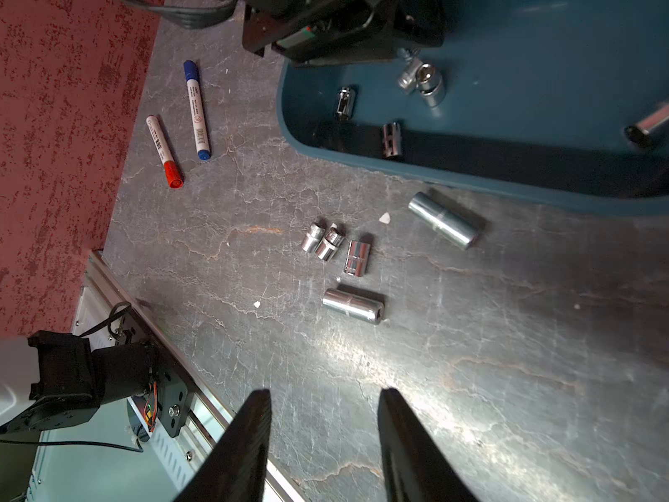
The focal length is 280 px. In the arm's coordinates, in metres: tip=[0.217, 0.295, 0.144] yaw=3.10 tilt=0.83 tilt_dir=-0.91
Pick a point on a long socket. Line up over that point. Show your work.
Long socket: pixel (444, 220)
Where the gripper would land: (426, 345)
Gap right in the picture ≈ 0.020 m
Gap up in the picture ≈ 0.080 m
Picture right, in the arm's axes = (cos(yaw), sin(yaw)) = (cos(3.10), sin(3.10)) = (-0.999, 0.042)
Picture up, in the arm's axes = (-sin(yaw), cos(yaw)) = (-0.042, -0.999)
Move = gap right × picture right + gap up × picture up = 0.020 × (-0.999, 0.042) + 0.080 × (-0.042, -0.999) = (-0.023, -0.079) m
Goal = tip + move = (0.217, 0.295) + (-0.023, -0.079) = (0.194, 0.216) m
Length of the move = √((-0.023)² + (-0.079)²) = 0.082 m
Lined up before moving (within 0.02 m)? 0.082 ≥ 0.02, so no
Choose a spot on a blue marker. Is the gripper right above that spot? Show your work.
Blue marker: pixel (196, 111)
Where the gripper would land: (426, 345)
Gap right in the picture ≈ -0.277 m
Gap up in the picture ≈ 0.253 m
Picture right, in the arm's axes = (cos(yaw), sin(yaw)) = (cos(3.10), sin(3.10)) = (-0.999, 0.042)
Picture up, in the arm's axes = (-sin(yaw), cos(yaw)) = (-0.042, -0.999)
Move = gap right × picture right + gap up × picture up = -0.277 × (-0.999, 0.042) + 0.253 × (-0.042, -0.999) = (0.266, -0.264) m
Goal = tip + move = (0.217, 0.295) + (0.266, -0.264) = (0.483, 0.031) m
Length of the move = √(0.266² + (-0.264)²) = 0.375 m
Lined up (within 0.02 m)? 0.375 ≥ 0.02, so no
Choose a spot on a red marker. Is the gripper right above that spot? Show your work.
Red marker: pixel (164, 149)
Where the gripper would land: (426, 345)
Gap right in the picture ≈ -0.353 m
Gap up in the picture ≈ 0.223 m
Picture right, in the arm's axes = (cos(yaw), sin(yaw)) = (cos(3.10), sin(3.10)) = (-0.999, 0.042)
Picture up, in the arm's axes = (-sin(yaw), cos(yaw)) = (-0.042, -0.999)
Move = gap right × picture right + gap up × picture up = -0.353 × (-0.999, 0.042) + 0.223 × (-0.042, -0.999) = (0.343, -0.238) m
Goal = tip + move = (0.217, 0.295) + (0.343, -0.238) = (0.560, 0.057) m
Length of the move = √(0.343² + (-0.238)²) = 0.417 m
Lined up (within 0.02 m)? 0.417 ≥ 0.02, so no
